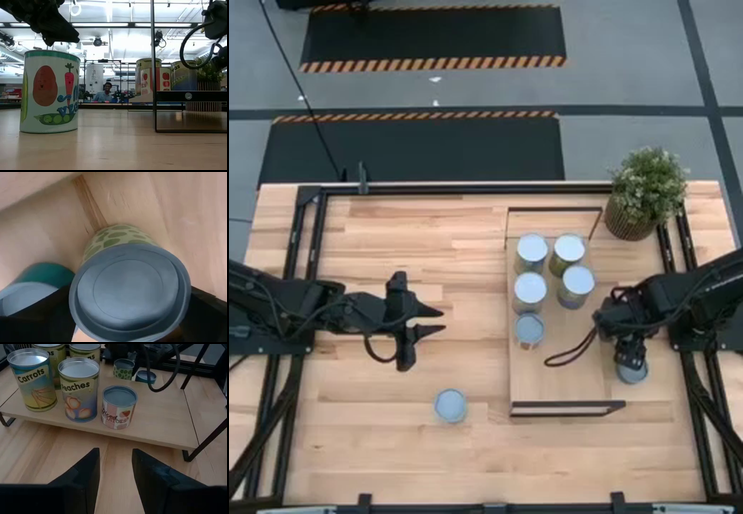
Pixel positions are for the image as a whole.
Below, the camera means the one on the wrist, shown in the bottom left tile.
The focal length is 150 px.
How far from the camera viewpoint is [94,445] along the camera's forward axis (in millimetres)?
320

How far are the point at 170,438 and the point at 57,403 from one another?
249 mm

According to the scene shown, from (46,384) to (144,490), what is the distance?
0.270 metres

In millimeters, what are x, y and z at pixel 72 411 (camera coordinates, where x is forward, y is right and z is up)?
(284, -78, 33)

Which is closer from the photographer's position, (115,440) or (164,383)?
(115,440)

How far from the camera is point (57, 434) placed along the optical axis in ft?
1.071

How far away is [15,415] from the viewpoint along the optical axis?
0.297m

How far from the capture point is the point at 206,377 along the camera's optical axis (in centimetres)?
59.0

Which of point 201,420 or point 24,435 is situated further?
point 201,420

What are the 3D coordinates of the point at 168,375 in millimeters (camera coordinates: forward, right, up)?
(563, 197, 191)

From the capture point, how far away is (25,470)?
0.859 ft

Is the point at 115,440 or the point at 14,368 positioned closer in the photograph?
the point at 14,368

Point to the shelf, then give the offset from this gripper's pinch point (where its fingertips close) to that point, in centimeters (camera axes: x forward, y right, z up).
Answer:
(160, 420), offset (22.5, 9.6, 3.9)

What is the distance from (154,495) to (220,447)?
1.218 feet

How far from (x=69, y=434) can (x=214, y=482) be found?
11.98 inches

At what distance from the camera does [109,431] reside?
29.4cm

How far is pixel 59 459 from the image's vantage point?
0.287 metres

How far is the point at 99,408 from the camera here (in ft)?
1.101

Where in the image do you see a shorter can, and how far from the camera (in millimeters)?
(118, 406), 255 millimeters
